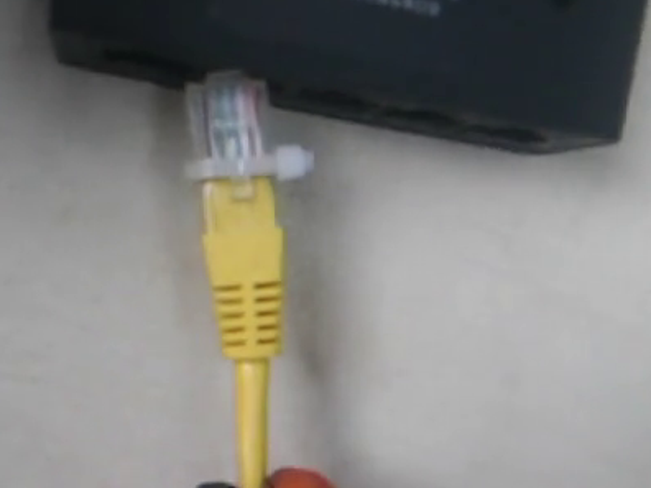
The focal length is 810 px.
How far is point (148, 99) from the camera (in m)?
0.131
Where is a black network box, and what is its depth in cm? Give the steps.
Pixel: (513, 56)
Opposite edges: (60, 59), (635, 59)
Span in pixels = 635 - 60 = 575 px
Actual span ~ 8.4 cm
Depth = focal length * actual span / span in pixels = 810 * 8.4 / 575 = 11.8 cm
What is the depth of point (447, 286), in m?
0.144
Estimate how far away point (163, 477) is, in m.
0.140
